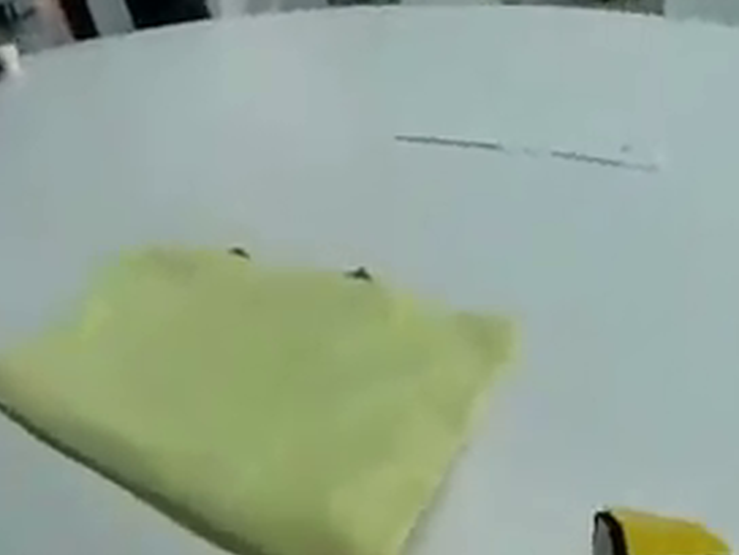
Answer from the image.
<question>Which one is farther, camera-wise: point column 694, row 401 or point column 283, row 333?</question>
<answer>point column 283, row 333</answer>
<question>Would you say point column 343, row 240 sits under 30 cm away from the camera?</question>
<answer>no</answer>
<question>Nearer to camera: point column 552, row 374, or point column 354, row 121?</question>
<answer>point column 552, row 374</answer>
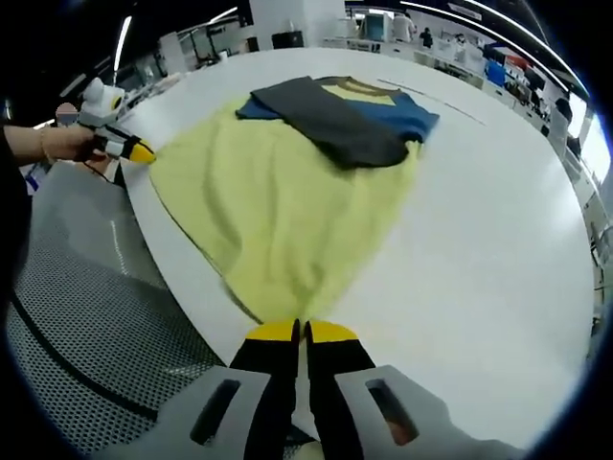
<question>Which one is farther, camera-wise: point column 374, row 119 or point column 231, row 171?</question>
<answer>point column 374, row 119</answer>
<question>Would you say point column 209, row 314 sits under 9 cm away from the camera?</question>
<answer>no</answer>
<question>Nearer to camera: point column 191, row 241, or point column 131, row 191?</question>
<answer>point column 191, row 241</answer>
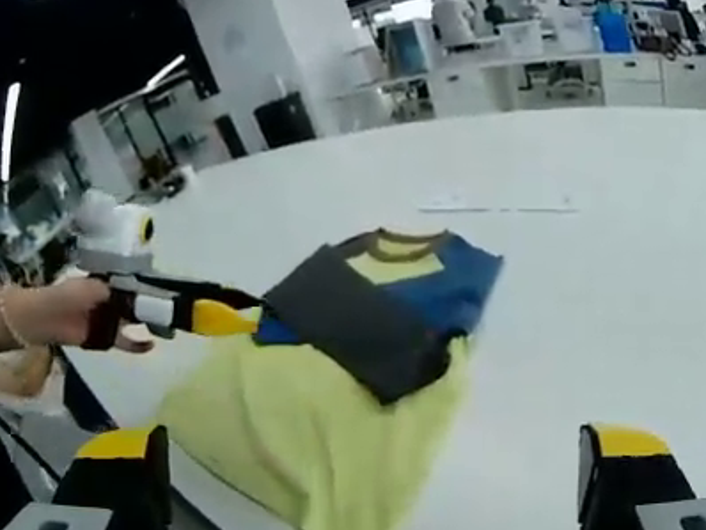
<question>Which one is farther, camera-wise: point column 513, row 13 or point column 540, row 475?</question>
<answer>point column 513, row 13</answer>
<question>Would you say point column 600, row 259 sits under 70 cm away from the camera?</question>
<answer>yes</answer>
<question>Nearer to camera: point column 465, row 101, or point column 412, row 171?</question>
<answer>point column 412, row 171</answer>
